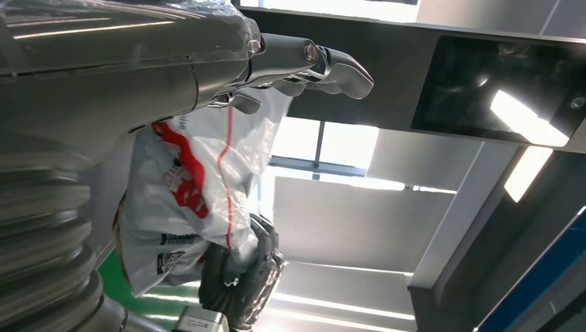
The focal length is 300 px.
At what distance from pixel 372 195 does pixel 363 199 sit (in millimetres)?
88

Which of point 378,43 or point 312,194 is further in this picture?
point 312,194

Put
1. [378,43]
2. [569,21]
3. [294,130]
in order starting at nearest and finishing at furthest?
[378,43] → [569,21] → [294,130]

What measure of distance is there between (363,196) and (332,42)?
7.752ft

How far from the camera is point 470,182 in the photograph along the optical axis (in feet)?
7.557

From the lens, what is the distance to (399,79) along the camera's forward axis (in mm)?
392

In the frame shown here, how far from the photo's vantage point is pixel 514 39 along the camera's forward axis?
35.5 cm

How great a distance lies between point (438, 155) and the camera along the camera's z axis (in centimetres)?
224.3

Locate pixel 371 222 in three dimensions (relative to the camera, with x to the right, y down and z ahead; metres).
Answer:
(0.717, 0.540, 2.744)

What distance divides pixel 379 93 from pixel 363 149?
7.146 ft

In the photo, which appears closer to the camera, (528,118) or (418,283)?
(528,118)

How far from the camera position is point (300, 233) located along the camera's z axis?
9.609 ft

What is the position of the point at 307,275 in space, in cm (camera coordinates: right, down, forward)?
(14.2, 111.4, 296.2)

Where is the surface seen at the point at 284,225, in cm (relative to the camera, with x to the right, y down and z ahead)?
(-9.0, 60.6, 291.3)

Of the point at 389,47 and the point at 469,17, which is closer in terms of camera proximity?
the point at 389,47

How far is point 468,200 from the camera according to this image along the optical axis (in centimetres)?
239.0

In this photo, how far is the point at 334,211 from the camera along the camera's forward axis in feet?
9.032

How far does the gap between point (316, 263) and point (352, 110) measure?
115.05 inches

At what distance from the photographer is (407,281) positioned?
2978 millimetres

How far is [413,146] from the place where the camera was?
7.362 feet

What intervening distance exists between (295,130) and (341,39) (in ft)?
7.109

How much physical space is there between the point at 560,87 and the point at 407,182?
2.148m

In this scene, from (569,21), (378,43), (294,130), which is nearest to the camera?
(378,43)
